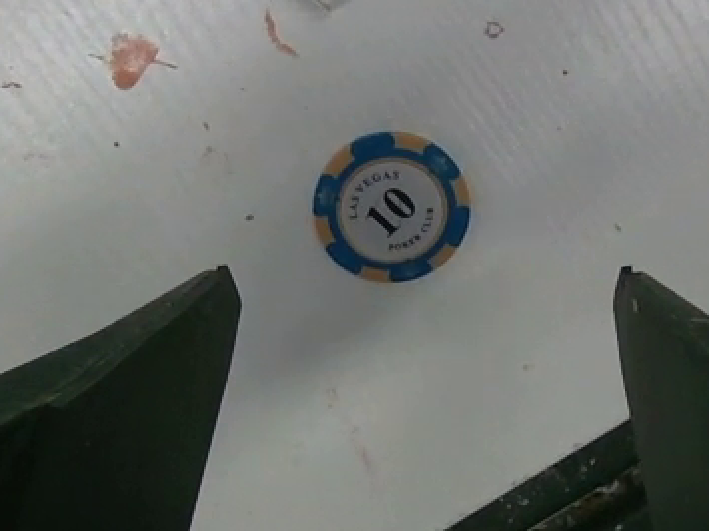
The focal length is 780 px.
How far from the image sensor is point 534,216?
20.0cm

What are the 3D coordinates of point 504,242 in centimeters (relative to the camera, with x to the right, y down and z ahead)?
(3.9, -0.6, 20.2)

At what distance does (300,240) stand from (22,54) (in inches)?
3.05

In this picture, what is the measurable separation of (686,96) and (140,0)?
0.134 m

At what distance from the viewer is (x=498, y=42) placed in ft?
0.599

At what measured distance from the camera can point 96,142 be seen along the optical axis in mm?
195

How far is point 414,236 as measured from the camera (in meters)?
0.201

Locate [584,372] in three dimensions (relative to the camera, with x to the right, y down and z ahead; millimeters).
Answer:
(65, 30, 217)

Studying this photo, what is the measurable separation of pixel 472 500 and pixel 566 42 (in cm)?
13.4

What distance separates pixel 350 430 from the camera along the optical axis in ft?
0.738

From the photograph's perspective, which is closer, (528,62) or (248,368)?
(528,62)

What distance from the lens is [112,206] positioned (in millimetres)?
201

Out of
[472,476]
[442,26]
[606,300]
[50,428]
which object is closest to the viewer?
[50,428]

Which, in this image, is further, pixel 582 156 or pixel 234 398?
pixel 234 398

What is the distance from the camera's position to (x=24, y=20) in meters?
0.184

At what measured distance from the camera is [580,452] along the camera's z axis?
22.9 centimetres

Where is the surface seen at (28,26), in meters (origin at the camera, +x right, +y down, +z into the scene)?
(-0.074, -0.055, 0.184)

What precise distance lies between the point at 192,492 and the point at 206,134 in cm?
9.1

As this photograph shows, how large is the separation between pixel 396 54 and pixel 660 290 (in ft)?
0.297

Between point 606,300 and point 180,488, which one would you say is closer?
point 180,488

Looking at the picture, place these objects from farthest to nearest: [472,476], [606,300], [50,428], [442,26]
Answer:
[472,476] > [606,300] > [442,26] > [50,428]

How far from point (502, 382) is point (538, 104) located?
0.258ft

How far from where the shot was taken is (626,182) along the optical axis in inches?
7.70
